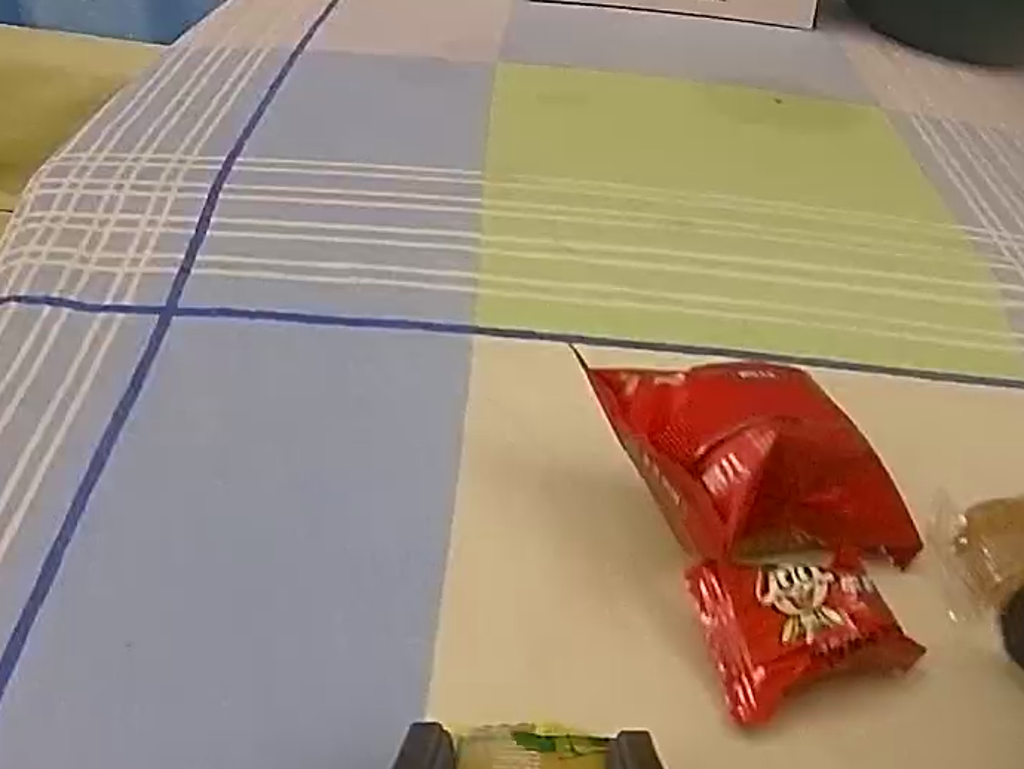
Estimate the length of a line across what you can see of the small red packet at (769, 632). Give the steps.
Actual size: about 3.3 cm
Edge pixels: (708, 652), (881, 596)
Size in the image = sqrt((881 - 708)^2 + (652 - 596)^2) = 182 px
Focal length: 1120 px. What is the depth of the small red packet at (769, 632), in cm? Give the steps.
Distance = focal length * actual size / size in the image = 1120 * 3.3 / 182 = 20.3 cm
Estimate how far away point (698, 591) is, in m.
0.20
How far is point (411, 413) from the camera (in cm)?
24.2
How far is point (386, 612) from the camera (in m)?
0.20
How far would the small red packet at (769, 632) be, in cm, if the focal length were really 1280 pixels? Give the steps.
Distance = focal length * actual size / size in the image = 1280 * 3.3 / 182 = 23.2 cm
